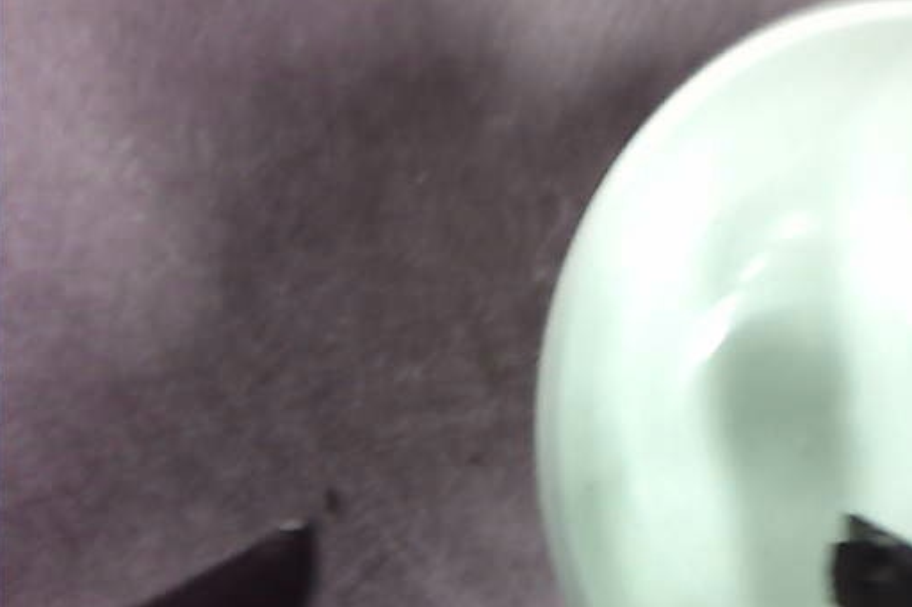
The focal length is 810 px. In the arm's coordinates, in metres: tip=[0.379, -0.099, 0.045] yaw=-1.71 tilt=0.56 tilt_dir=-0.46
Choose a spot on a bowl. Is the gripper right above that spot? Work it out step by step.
Bowl: at (850, 348)
Spot straight below the gripper: (576, 545)
Error right in the picture ≈ 0.070 m
Error up in the picture ≈ 0.042 m
Picture right, in the arm's axes = (cos(yaw), sin(yaw)) = (cos(-1.71), sin(-1.71)) = (-0.139, -0.990)
Picture up, in the arm's axes = (-sin(yaw), cos(yaw)) = (0.990, -0.139)
Move = error right * picture right + error up * picture up = 0.070 * (-0.139, -0.990) + 0.042 * (0.990, -0.139) = (0.032, -0.075) m
New position = tip + move = (0.379, -0.099) + (0.032, -0.075) = (0.411, -0.174) m
Length of the move = sqrt(0.032^2 + (-0.075)^2) = 0.082 m
Lined up (within 0.02 m)? 0.082 >= 0.02, so no
